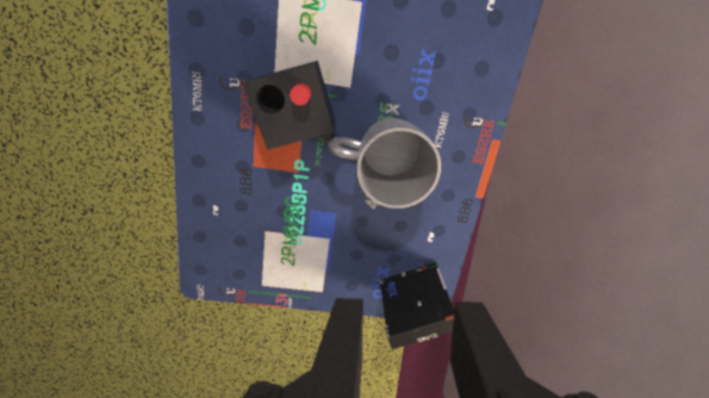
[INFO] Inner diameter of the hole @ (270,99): 3 centimeters
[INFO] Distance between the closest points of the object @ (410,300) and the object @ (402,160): 13 centimeters
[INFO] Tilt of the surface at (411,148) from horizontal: 0°
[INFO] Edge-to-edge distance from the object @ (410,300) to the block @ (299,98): 22 centimeters
